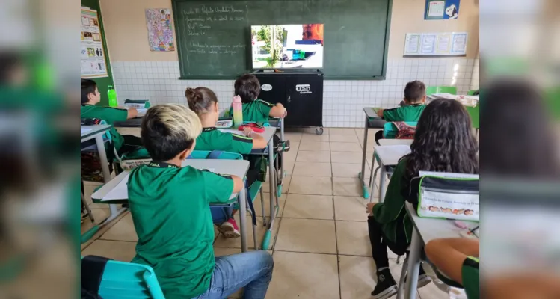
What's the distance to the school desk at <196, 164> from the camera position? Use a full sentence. The camera sees the school desk at <196, 164> at a depth of 203 centimetres.
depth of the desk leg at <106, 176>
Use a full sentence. Along the camera's viewing axis, the desk leg at <106, 176> is 281 centimetres out.
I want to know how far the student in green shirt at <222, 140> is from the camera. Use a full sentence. The student in green shirt at <222, 140> sits 226 centimetres from the camera.
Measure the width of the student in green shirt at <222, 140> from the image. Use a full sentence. From the image, the width of the student in green shirt at <222, 140> is estimated at 38 centimetres.
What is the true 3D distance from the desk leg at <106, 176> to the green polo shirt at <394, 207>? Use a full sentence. A string stretched from the desk leg at <106, 176> to the green polo shirt at <394, 207> would measure 202 centimetres.
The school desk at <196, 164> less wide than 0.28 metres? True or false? false
